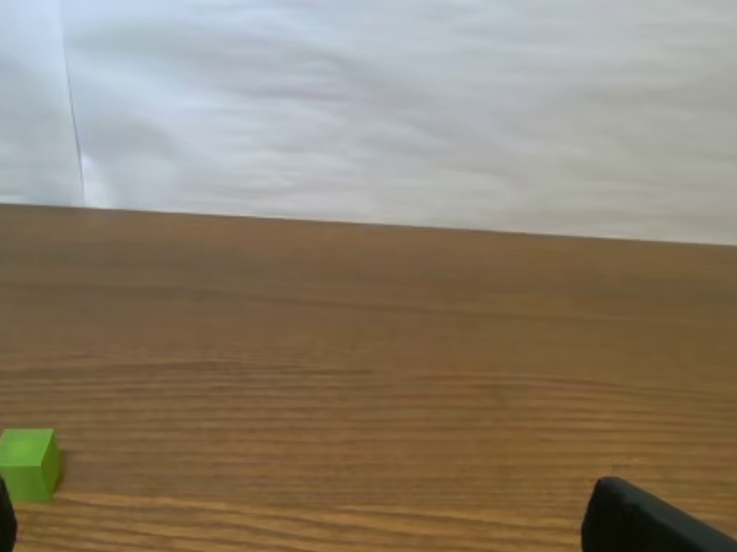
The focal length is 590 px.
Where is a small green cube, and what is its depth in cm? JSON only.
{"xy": [25, 454], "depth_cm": 29.5}
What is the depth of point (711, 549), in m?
0.07
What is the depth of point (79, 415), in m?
0.36
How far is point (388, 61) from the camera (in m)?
0.55
